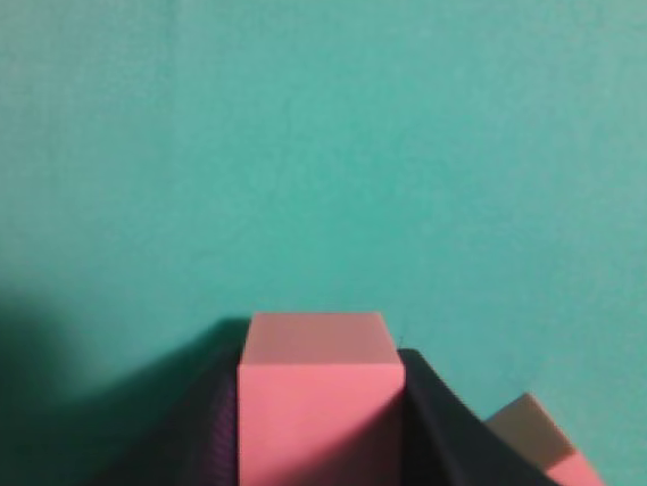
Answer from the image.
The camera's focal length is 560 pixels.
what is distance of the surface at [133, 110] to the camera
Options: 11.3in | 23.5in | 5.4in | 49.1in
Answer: 5.4in
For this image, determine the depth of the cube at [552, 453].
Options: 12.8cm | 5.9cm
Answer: 12.8cm
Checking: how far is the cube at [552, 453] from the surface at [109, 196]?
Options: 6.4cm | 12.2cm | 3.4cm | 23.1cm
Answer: 12.2cm
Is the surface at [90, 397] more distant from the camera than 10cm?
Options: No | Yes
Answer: Yes
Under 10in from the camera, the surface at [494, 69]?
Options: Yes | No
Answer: Yes
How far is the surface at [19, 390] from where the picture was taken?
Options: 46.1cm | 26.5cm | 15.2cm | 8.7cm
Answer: 15.2cm
